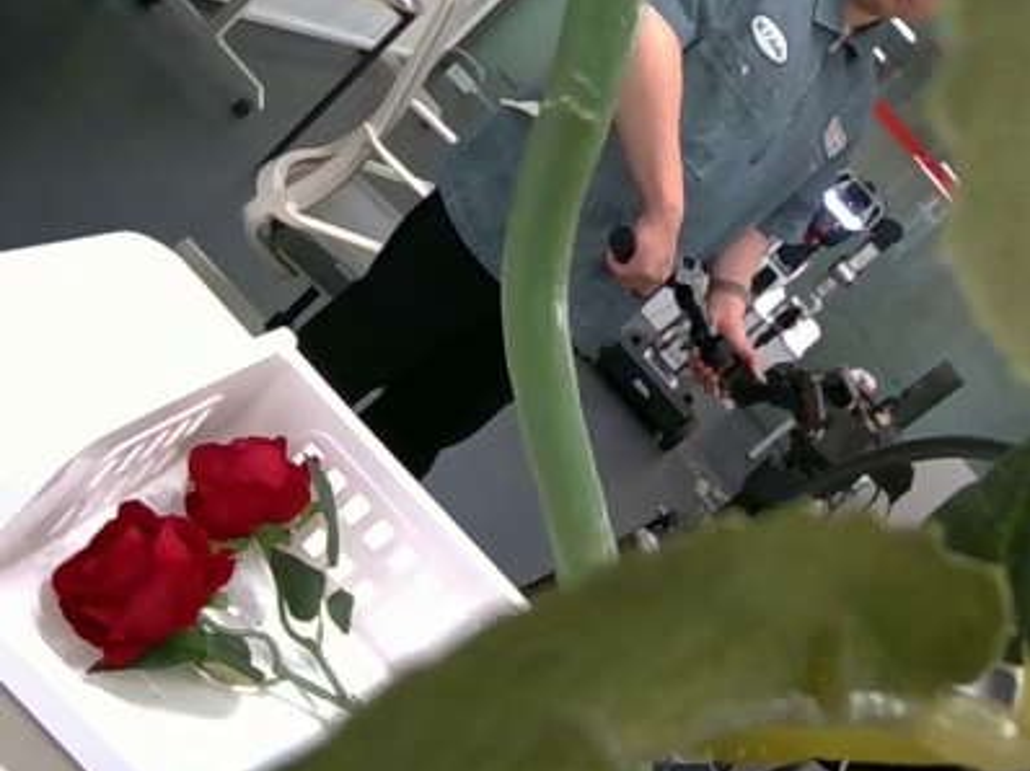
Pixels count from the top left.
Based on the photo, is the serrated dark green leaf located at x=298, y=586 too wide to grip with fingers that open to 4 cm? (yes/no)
No
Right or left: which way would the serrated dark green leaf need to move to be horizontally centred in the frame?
right
